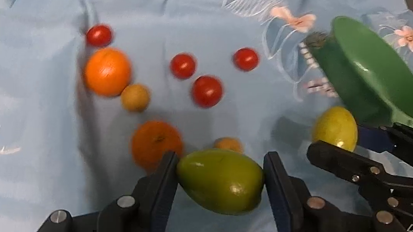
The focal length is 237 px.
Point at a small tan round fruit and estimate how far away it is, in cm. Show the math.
Location: (135, 97)
Edge pixels: (135, 83), (135, 112)
Size in the image = 112 − 83 = 29 px
Actual size ≈ 2.5 cm
Distance from the camera = focal length × actual size / size in the image = 237 × 2.5 / 29 = 20.4 cm
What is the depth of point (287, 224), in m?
0.073
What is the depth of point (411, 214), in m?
0.079
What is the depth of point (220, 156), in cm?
10.9
